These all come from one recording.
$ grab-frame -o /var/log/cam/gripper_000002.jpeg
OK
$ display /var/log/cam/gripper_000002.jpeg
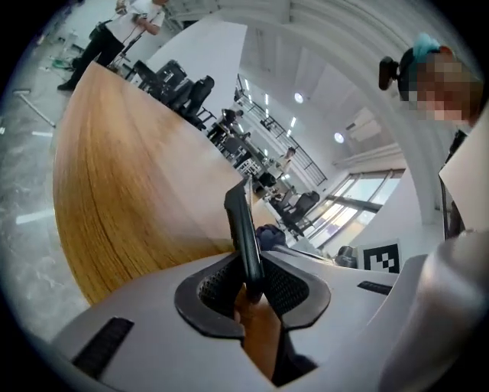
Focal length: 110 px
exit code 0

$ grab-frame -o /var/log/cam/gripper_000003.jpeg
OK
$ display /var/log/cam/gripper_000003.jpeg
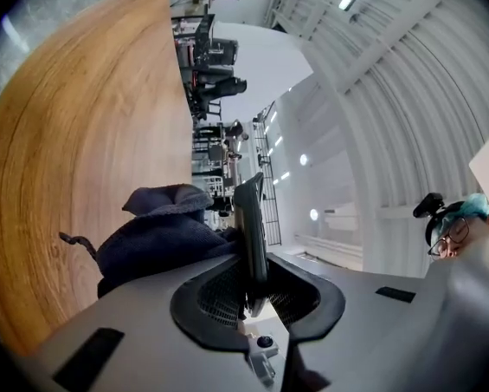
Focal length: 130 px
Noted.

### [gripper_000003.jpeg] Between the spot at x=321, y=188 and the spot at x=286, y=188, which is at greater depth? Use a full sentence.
Between the spot at x=321, y=188 and the spot at x=286, y=188, the object deeper in the scene is the spot at x=286, y=188.

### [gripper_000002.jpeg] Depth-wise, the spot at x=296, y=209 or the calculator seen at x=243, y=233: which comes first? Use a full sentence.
In the depth comparison of the spot at x=296, y=209 and the calculator seen at x=243, y=233, the closer one is the calculator seen at x=243, y=233.

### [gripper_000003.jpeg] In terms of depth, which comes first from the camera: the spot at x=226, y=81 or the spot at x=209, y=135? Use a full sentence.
Of the spot at x=226, y=81 and the spot at x=209, y=135, the lower depth value goes to the spot at x=226, y=81.

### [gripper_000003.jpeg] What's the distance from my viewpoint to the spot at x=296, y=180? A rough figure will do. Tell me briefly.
The camera depth at the spot at x=296, y=180 is 6347 millimeters.

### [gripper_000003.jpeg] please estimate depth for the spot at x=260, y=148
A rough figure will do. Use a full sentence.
Measured from the camera, the spot at x=260, y=148 is 6736 millimeters away.

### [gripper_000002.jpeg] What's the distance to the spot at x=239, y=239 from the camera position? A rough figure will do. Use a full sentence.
From where the picture was taken, the spot at x=239, y=239 is about 97 millimeters away.

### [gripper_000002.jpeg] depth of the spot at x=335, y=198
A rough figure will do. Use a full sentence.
Along the camera's viewing axis, the spot at x=335, y=198 is 4400 millimeters out.

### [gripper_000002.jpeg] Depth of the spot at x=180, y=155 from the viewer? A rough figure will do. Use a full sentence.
In camera coordinates, the spot at x=180, y=155 has a depth of 261 millimeters.

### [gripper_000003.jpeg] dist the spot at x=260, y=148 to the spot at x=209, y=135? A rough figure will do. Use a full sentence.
The direct distance between the spot at x=260, y=148 and the spot at x=209, y=135 works out to 3994 millimeters.

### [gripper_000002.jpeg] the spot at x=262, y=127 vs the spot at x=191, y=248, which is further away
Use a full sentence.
As for the spot at x=262, y=127 and the spot at x=191, y=248, the farther away is the spot at x=262, y=127.

